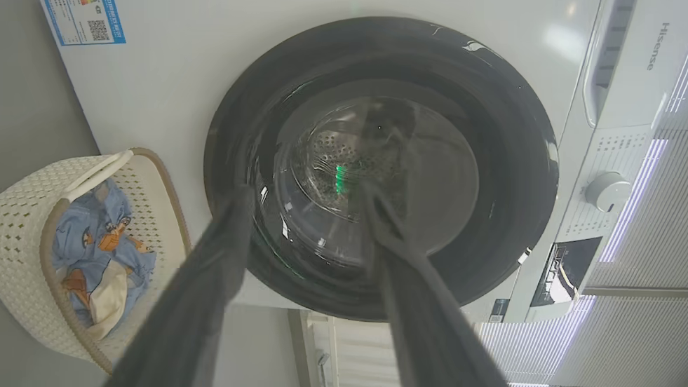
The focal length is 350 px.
Question: In a horizontally flipped copy of this photo, is the knob at (605,191) to the right or left of the door at (496,96)?
Answer: left

Question: Which half of the photo would you search to find the knob at (605,191), left or right?
Answer: right

Question: Is the door at (496,96) closer to the image's left edge than to its right edge?
Answer: no

Question: Suppose the image is a map with north at the top. Is the door at (496,96) north of the knob at (605,191)?
Answer: yes

